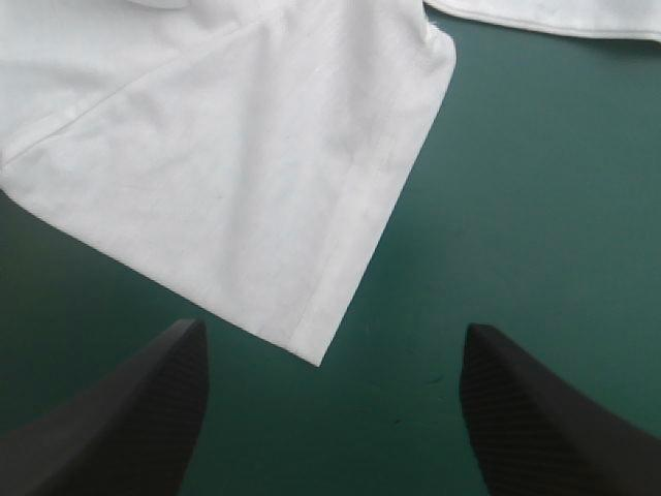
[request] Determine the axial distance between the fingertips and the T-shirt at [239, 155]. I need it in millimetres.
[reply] Approx. 163 millimeters
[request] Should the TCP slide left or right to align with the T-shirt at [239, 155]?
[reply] Left
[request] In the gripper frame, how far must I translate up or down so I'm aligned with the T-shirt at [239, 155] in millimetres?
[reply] Up 11 millimeters
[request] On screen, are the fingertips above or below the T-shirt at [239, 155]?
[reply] Below
